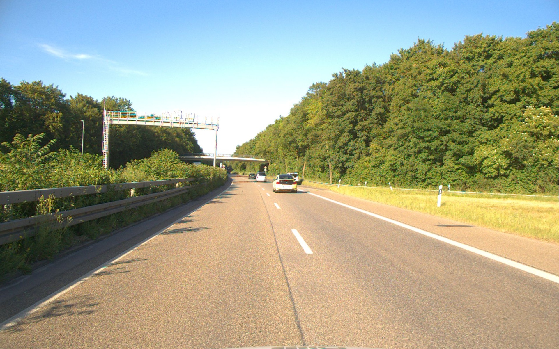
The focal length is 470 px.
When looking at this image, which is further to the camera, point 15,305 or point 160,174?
point 160,174

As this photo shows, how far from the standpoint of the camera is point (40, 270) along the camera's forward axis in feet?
24.4

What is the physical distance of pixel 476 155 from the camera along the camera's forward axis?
41.5m

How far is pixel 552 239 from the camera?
460 inches

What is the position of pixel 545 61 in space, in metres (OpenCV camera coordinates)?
(23.16, -9.30, 41.64)

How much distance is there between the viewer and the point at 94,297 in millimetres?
5821

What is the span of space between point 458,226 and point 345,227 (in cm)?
375

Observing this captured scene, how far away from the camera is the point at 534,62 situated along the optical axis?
4145cm

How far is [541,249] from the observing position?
10.2 metres

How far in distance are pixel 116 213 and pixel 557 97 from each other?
39.6m

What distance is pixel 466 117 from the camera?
43.5 meters

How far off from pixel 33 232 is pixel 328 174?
213 feet

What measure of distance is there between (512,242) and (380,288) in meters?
6.27

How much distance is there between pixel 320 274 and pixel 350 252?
7.34ft

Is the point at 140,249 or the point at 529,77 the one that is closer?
the point at 140,249

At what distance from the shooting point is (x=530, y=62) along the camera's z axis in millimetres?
40912

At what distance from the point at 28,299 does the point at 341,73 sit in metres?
60.3

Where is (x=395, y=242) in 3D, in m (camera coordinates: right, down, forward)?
(2.53, 1.55, 10.72)

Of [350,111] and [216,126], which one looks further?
[216,126]

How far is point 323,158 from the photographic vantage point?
71975 millimetres

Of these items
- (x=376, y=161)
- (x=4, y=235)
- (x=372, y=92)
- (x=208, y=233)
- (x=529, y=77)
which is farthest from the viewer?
(x=372, y=92)

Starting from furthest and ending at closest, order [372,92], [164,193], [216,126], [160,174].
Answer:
1. [216,126]
2. [372,92]
3. [160,174]
4. [164,193]

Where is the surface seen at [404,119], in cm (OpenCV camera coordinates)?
(1365, -557, 5309)
